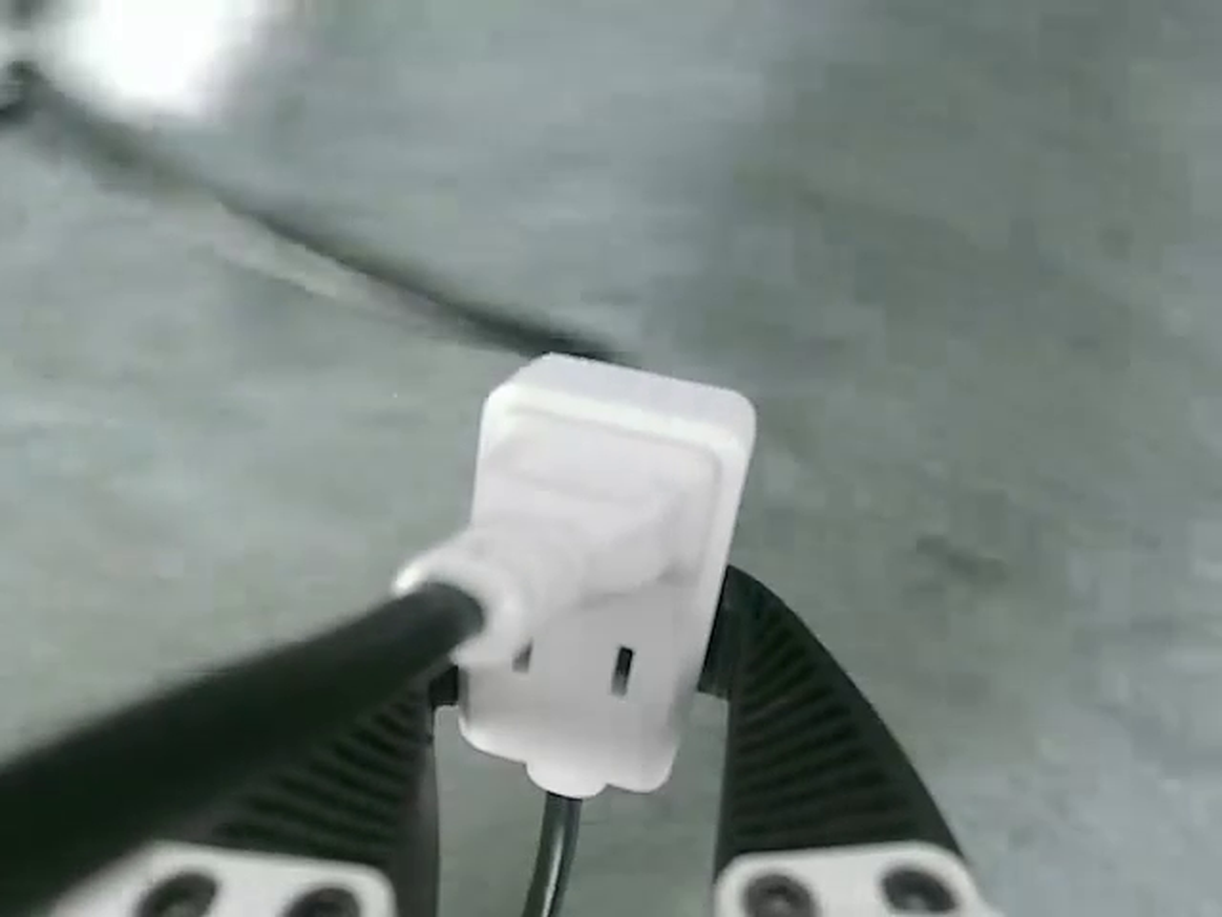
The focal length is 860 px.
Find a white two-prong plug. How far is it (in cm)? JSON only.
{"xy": [554, 545], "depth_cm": 9.9}
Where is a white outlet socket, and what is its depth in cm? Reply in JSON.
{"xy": [608, 574], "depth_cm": 10.5}
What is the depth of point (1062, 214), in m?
0.173
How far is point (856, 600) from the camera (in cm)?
19.9
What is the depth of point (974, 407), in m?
0.186
